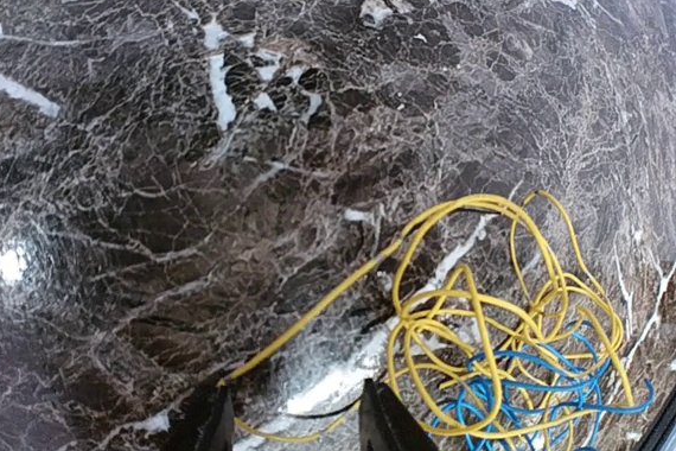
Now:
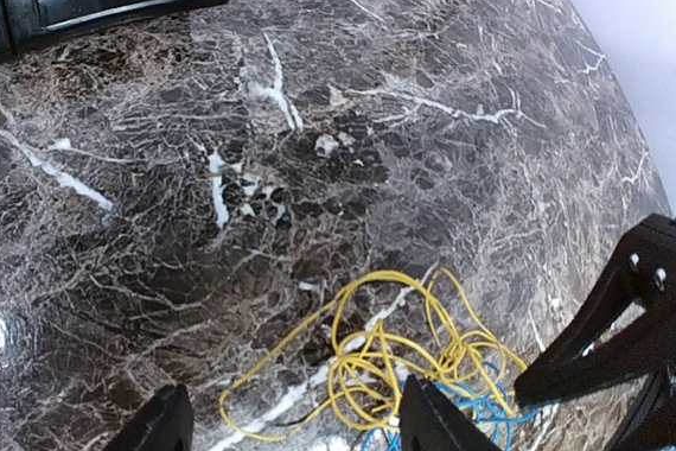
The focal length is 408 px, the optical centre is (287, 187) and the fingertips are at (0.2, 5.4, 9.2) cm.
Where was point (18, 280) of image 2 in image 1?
out of view
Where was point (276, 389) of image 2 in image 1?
[312, 369]
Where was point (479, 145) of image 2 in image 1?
[559, 32]
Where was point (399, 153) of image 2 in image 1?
[470, 30]
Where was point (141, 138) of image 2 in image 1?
[103, 8]
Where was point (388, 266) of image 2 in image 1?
[466, 184]
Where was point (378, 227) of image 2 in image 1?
[451, 128]
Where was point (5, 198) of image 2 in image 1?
out of view
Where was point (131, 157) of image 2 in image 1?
[86, 36]
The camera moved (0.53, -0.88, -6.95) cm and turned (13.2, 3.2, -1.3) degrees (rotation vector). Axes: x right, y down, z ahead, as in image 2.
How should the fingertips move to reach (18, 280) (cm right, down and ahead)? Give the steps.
Match in image 1: out of view, so can't triangulate
Estimated depth ~ 15.2 cm
Right of the camera ~ -12.1 cm
Down from the camera ~ 4.2 cm
From the fingertips = (right, down, depth) - fingertips = (-12.1, 4.2, 15.2) - (0.2, 5.4, 9.2) = (-12.3, -1.2, 6.0) cm
If I closed now, would that point be between the fingertips? no
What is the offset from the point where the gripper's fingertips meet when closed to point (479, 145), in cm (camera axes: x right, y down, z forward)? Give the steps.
Match in image 1: (559, 32)
Lens distortion: too large to triangulate
Estimated depth ~ 28.7 cm
Right of the camera ~ 14.7 cm
Down from the camera ~ -3.2 cm
From the fingertips = (right, down, depth) - fingertips = (14.7, -3.2, 28.7) - (0.2, 5.4, 9.2) = (14.5, -8.6, 19.5) cm
If I closed now, would that point be between the fingertips? no
